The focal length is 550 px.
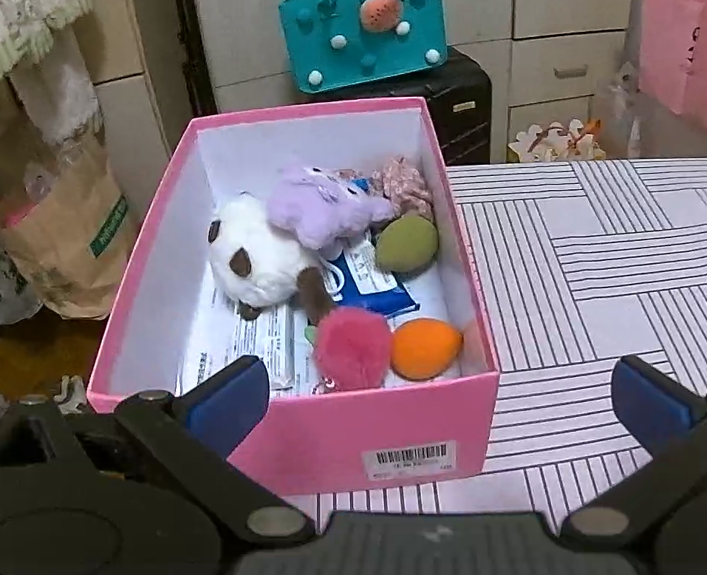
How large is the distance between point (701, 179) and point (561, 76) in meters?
0.89

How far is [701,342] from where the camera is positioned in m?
0.36

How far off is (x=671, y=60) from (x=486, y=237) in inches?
33.49

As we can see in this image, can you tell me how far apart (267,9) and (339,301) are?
86.1 centimetres

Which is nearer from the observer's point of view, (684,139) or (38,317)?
(684,139)

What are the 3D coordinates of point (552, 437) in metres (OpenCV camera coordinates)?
(0.126, 0.099, 0.333)

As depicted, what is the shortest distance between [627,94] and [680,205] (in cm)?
91.6

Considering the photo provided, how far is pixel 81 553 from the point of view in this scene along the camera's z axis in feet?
0.17

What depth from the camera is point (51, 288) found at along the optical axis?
3.518ft

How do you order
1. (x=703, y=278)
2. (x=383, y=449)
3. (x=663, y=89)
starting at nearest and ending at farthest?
(x=383, y=449), (x=703, y=278), (x=663, y=89)

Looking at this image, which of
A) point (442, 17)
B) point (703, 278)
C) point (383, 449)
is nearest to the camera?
point (383, 449)

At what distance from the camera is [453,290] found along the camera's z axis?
37.1 centimetres

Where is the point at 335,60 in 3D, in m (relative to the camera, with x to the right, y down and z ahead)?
(-0.040, -0.412, 0.952)

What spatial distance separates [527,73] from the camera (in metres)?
1.25

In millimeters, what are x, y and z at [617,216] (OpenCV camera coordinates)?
(249, -64, 477)

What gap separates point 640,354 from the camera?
14.44 inches

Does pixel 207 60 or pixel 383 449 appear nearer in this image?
pixel 383 449

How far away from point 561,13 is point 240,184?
1.05 meters

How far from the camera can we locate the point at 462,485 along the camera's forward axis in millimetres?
320

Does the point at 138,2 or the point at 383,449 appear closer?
the point at 383,449

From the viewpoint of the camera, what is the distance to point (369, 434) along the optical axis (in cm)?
27.3

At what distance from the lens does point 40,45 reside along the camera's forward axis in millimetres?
875

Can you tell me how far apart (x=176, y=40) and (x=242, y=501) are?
4.696 feet
